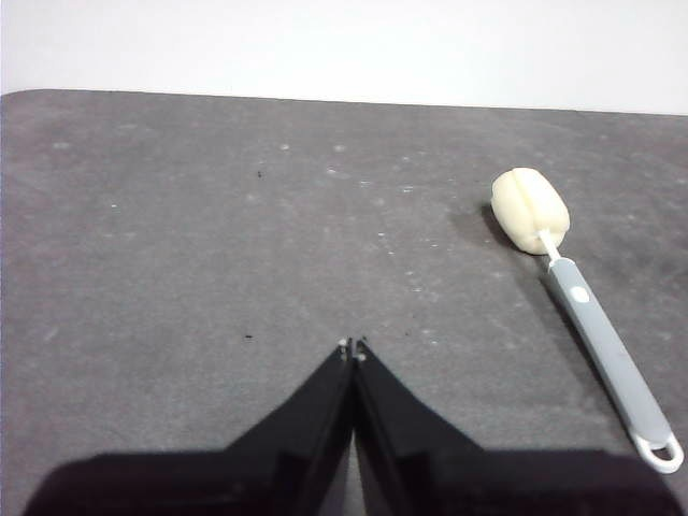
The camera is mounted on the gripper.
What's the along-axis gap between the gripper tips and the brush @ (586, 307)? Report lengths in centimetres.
The brush @ (586, 307): 18.1 centimetres.
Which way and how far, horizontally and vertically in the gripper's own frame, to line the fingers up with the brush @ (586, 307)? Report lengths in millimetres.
You'd move 157 millimetres to the right and 74 millimetres down.
